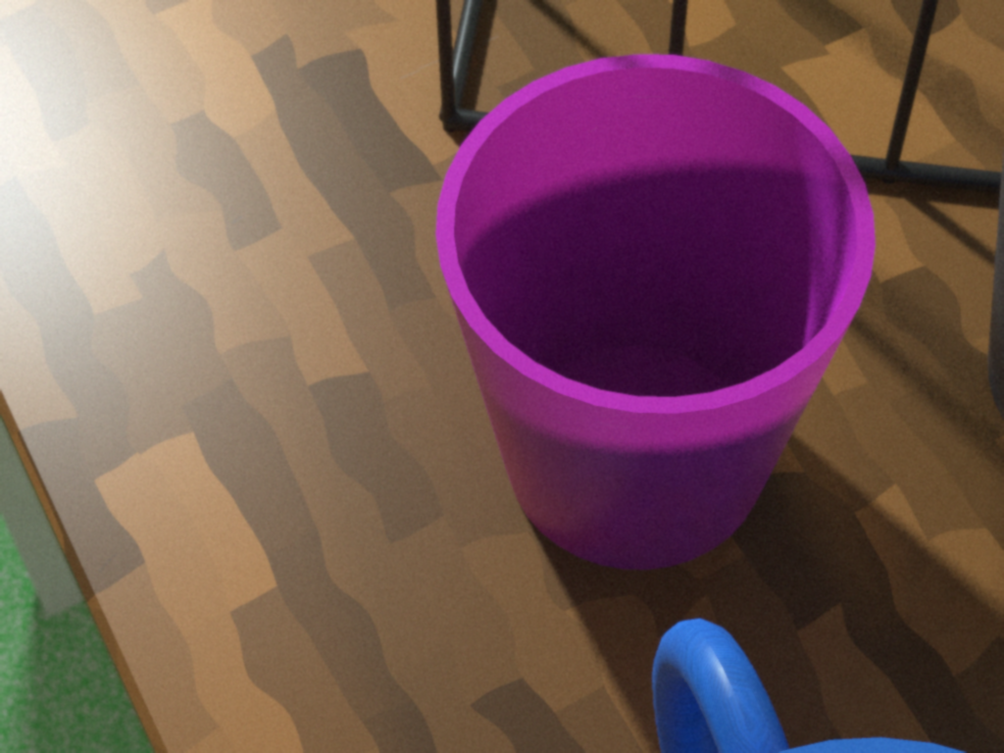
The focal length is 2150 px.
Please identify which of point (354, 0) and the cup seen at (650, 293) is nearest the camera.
cup seen at (650, 293)

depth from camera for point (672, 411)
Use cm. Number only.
34.2

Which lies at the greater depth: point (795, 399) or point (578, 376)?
point (578, 376)

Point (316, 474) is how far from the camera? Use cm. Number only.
42.6

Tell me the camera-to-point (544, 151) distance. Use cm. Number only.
38.6

